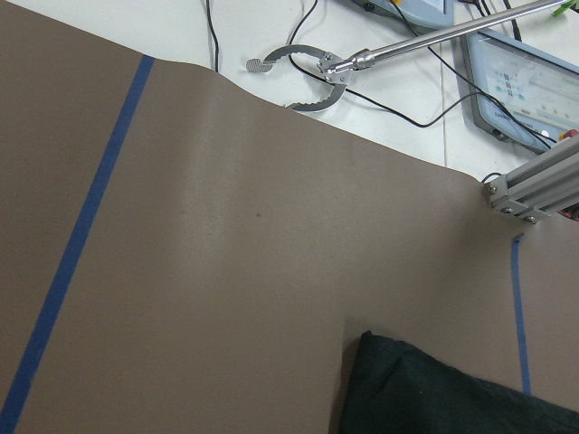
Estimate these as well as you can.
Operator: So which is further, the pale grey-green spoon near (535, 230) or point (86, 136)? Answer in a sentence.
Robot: I can't tell, because I don't see any pale grey-green spoon.
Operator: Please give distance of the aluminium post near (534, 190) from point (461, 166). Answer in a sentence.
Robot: I'd say 217 mm.
